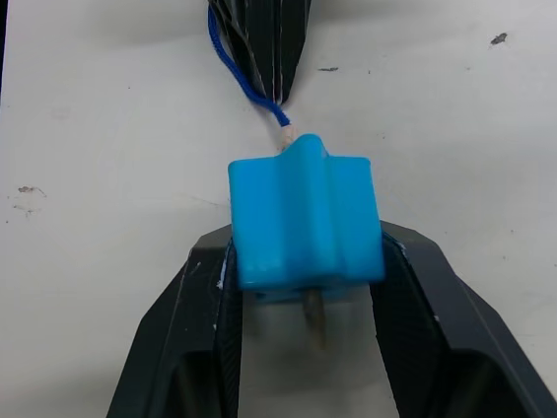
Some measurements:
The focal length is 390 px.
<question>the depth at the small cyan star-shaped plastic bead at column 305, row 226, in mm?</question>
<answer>about 74mm</answer>
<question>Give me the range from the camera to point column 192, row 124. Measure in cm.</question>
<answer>about 11.9cm</answer>
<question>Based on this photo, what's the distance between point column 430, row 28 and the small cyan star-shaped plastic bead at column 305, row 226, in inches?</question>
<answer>about 4.1in</answer>
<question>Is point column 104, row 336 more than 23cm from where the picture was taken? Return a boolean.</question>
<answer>false</answer>
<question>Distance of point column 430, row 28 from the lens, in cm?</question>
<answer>about 13.7cm</answer>
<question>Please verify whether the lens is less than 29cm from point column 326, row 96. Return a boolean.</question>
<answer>true</answer>
